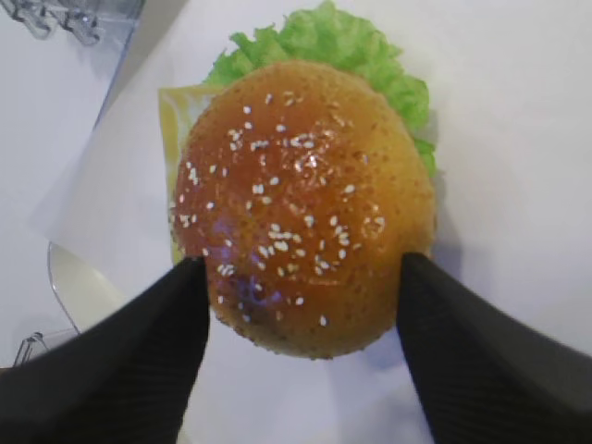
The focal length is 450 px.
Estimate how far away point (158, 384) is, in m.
0.085
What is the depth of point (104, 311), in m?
0.298
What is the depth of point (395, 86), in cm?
15.9
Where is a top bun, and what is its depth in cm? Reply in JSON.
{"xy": [305, 191], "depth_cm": 11.7}
